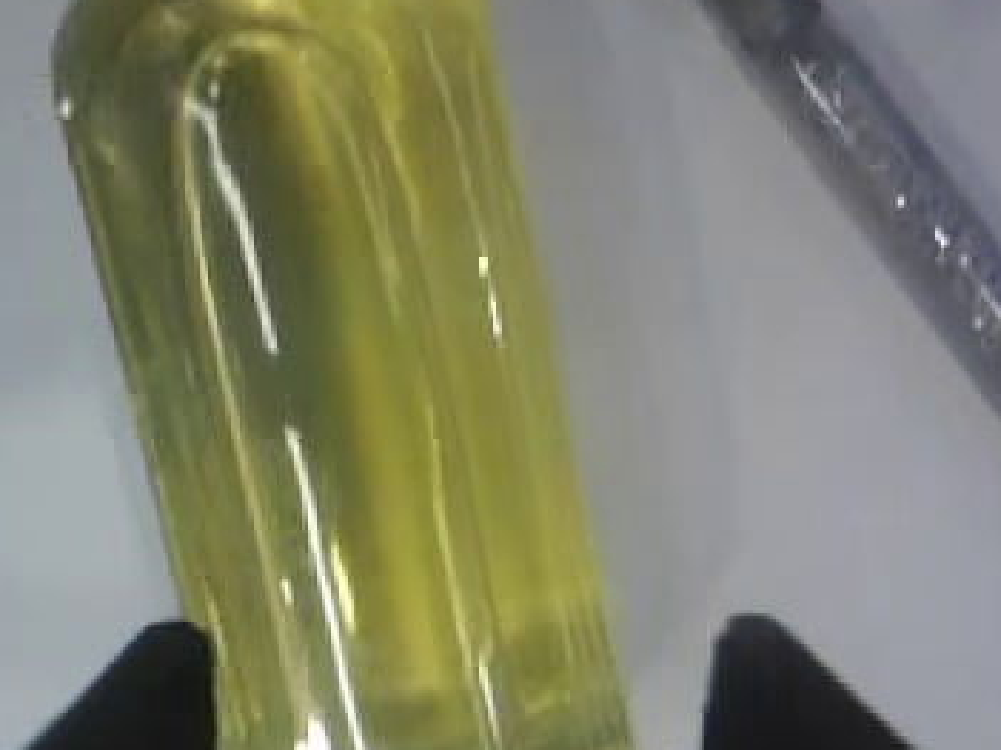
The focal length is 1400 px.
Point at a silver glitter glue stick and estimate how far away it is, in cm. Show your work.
Pixel: (811, 72)
Endpoints: (847, 207), (930, 146)
Size in pixels = √((930 − 847)² + (207 − 146)²) = 103 px
True size ≈ 1.6 cm
Distance = focal length × true size ÷ size in pixels = 1400 × 1.6 ÷ 103 = 21.7 cm
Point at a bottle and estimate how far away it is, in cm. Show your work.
Pixel: (283, 115)
Endpoints: (124, 354), (538, 272)
Size in pixels = √((538 − 124)² + (354 − 272)²) = 422 px
True size ≈ 5.6 cm
Distance = focal length × true size ÷ size in pixels = 1400 × 5.6 ÷ 422 = 18.6 cm
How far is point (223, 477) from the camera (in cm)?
18.7
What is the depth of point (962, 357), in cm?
23.7
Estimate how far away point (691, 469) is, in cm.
24.2
